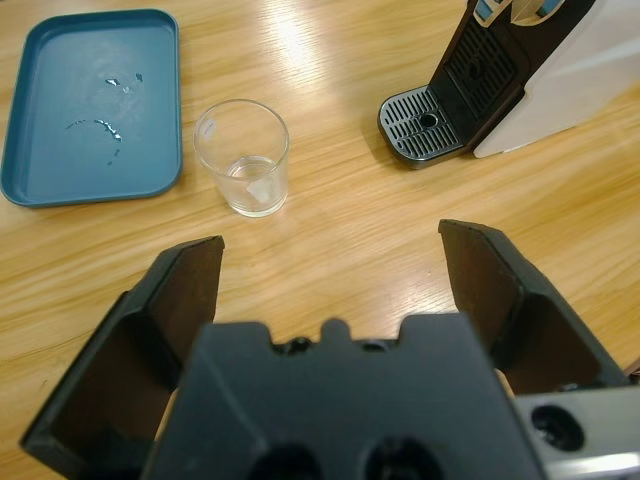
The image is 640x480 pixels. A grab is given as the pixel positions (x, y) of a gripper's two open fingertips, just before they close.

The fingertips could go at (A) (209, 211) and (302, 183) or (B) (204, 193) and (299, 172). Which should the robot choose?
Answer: B

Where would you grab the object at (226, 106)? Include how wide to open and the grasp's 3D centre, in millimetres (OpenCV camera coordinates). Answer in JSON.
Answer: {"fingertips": [[190, 158], [293, 138]], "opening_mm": 90, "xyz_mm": [-72, -97, 258]}

